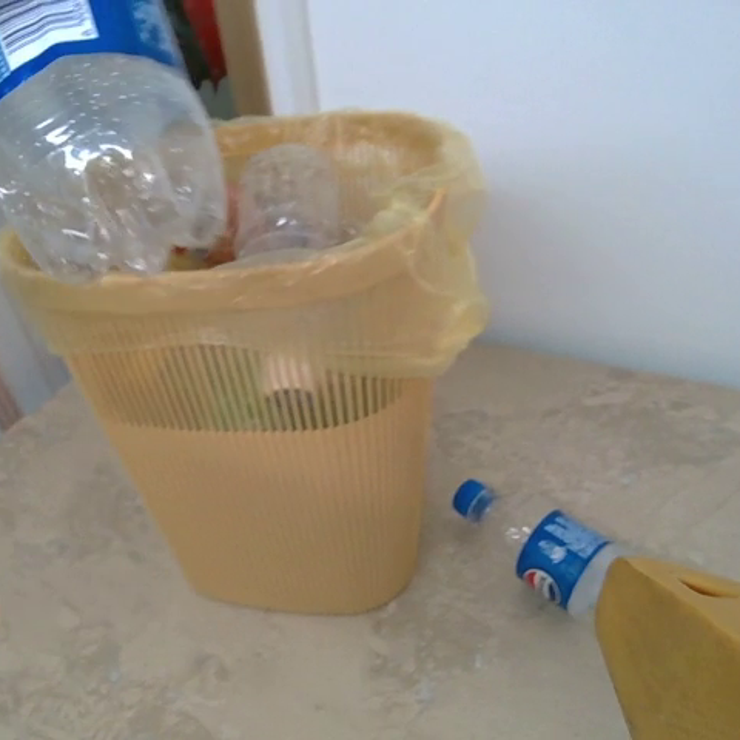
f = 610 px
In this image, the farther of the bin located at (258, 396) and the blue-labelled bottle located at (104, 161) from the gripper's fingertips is the bin.
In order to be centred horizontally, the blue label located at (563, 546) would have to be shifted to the left.
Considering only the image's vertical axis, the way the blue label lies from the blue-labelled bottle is down.
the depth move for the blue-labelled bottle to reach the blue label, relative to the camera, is farther
